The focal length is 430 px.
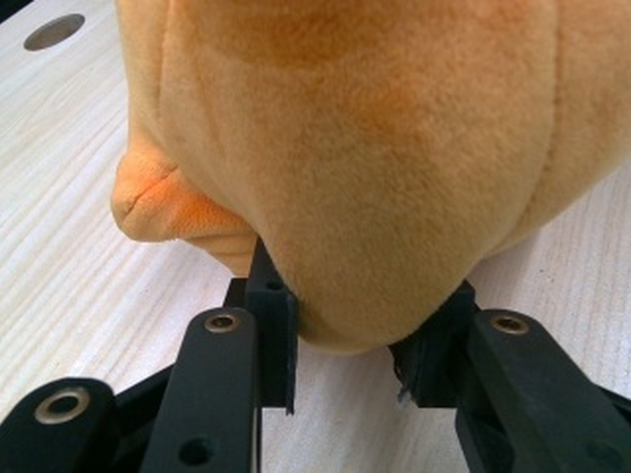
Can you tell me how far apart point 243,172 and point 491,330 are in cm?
5.1

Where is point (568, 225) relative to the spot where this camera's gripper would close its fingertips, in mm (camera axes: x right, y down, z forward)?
(72, -11, 20)

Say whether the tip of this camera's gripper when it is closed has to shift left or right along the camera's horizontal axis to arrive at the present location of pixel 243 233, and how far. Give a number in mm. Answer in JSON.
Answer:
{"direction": "left", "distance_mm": 23}

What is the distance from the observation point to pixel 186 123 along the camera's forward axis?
0.08 m

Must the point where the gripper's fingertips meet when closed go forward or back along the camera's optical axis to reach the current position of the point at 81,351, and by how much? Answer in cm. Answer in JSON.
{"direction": "forward", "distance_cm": 2.9}

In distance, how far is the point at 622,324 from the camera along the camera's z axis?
0.372ft

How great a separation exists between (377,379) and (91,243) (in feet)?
0.42

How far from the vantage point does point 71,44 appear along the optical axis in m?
0.30

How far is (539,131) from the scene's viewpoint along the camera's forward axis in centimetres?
6.2

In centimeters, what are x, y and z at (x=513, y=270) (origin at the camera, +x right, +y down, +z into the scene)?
(5.9, 1.0, 12.8)

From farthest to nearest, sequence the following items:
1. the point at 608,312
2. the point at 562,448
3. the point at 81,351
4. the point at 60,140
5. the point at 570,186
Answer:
the point at 60,140 → the point at 81,351 → the point at 608,312 → the point at 570,186 → the point at 562,448

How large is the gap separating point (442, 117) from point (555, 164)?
0.02 m

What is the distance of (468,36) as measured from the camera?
0.208 feet

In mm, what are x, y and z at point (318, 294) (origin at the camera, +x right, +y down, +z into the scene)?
(0, 10, 77)

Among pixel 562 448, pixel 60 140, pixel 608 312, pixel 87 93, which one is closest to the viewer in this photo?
pixel 562 448

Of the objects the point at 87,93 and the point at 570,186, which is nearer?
the point at 570,186

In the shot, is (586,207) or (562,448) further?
(586,207)

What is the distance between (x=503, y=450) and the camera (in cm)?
6.6

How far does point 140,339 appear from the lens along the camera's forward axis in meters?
0.14

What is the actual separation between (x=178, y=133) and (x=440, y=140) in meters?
0.05

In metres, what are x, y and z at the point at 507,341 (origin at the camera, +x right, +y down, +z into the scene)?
(0.030, 0.016, 0.067)

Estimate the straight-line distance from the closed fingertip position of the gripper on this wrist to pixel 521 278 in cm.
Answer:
5.5

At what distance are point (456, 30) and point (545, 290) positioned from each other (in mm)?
87

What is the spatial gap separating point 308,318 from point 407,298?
0.063ft

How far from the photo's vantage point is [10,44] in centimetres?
32.3

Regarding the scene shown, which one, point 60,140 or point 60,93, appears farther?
point 60,93

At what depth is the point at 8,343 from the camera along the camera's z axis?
5.93 inches
